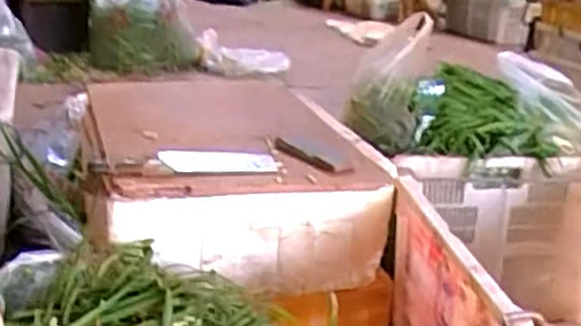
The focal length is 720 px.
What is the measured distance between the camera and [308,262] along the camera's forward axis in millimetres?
1240

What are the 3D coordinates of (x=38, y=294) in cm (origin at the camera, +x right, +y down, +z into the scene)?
(-37.0, 19.3, 106.2)

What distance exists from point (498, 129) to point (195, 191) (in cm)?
62.2

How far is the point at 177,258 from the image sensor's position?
1193mm

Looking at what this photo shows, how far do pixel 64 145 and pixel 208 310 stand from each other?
1.14 m

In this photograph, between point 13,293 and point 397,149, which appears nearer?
point 13,293

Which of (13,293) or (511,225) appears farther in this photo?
(511,225)

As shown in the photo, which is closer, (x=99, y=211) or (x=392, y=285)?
(x=99, y=211)

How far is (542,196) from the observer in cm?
141.5

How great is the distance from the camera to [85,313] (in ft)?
3.22

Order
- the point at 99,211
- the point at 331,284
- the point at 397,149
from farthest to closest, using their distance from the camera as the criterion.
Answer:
the point at 397,149
the point at 331,284
the point at 99,211

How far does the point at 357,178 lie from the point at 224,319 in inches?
12.39

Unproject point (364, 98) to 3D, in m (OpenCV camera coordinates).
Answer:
(0.151, -0.132, 1.463)

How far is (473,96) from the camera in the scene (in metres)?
1.43

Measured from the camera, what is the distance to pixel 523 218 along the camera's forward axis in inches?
57.61

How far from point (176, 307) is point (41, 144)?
122.5 centimetres

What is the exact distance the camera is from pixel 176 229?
45.63 inches

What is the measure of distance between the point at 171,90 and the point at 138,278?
56.2 cm

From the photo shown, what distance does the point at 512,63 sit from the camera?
1559mm

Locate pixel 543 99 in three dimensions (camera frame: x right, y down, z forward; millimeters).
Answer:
(516, -130, 1463)

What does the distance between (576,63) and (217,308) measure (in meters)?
1.74

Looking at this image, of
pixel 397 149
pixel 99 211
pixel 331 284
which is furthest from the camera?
pixel 397 149

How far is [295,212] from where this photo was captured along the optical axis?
3.795ft
